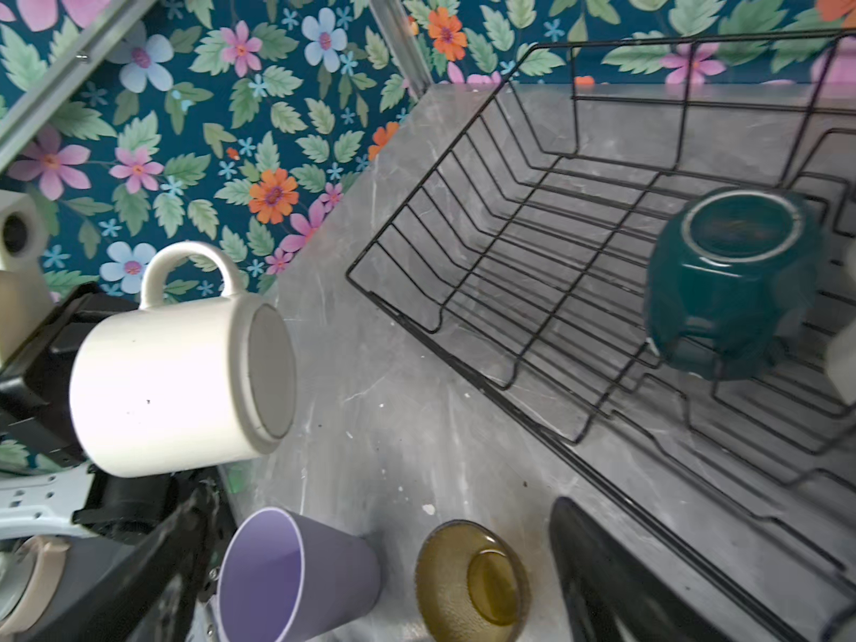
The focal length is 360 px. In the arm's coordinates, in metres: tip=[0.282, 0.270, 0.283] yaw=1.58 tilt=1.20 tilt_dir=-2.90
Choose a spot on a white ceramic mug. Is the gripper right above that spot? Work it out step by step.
White ceramic mug: pixel (183, 375)
Spot straight below the gripper: (555, 578)
Error right in the image: about -0.092 m
Error up in the image: about 0.060 m
Image right, in the arm's axes = (cos(yaw), sin(yaw)) = (cos(1.58), sin(1.58)) = (-0.009, 1.000)
Image up, in the arm's axes = (-sin(yaw), cos(yaw)) = (-1.000, -0.009)
Move = error right * image right + error up * image up = -0.092 * (-0.009, 1.000) + 0.060 * (-1.000, -0.009) = (-0.059, -0.093) m
New position = tip + move = (0.282, 0.270) + (-0.059, -0.093) = (0.223, 0.177) m
Distance to move = sqrt((-0.059)^2 + (-0.093)^2) = 0.110 m
Lined up (within 0.02 m)? 0.110 >= 0.02, so no
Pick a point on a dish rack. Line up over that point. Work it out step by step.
Dish rack: pixel (518, 239)
Spot straight below the gripper: (555, 578)
Error right in the image: about 0.055 m (as if seen from straight overhead; perspective puts the point's pixel left of the landing spot)
Error up in the image: about 0.316 m
Image right, in the arm's axes = (cos(yaw), sin(yaw)) = (cos(1.58), sin(1.58)) = (-0.009, 1.000)
Image up, in the arm's axes = (-sin(yaw), cos(yaw)) = (-1.000, -0.009)
Move = error right * image right + error up * image up = 0.055 * (-0.009, 1.000) + 0.316 * (-1.000, -0.009) = (-0.316, 0.052) m
New position = tip + move = (0.282, 0.270) + (-0.316, 0.052) = (-0.034, 0.322) m
Distance to move = sqrt((-0.316)^2 + 0.052^2) = 0.320 m
Already lined up (within 0.02 m)? 0.320 >= 0.02, so no
